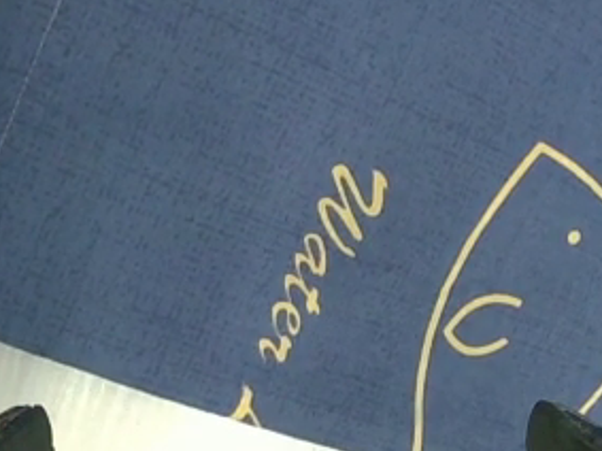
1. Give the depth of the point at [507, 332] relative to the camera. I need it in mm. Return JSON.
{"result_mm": 368}
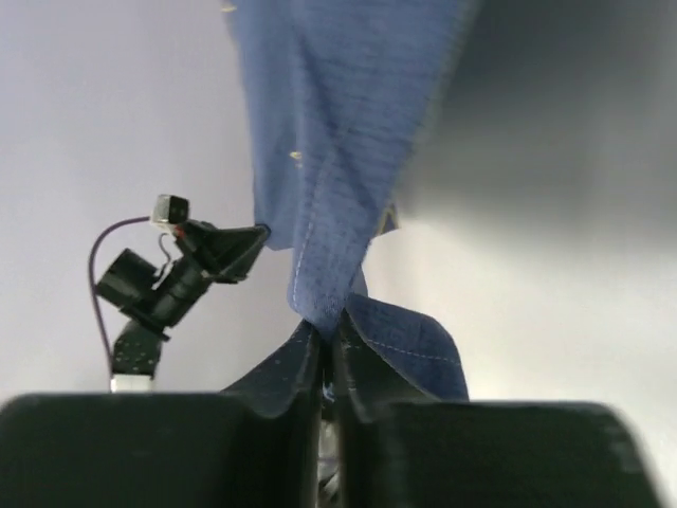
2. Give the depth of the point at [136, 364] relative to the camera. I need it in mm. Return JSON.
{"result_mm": 561}
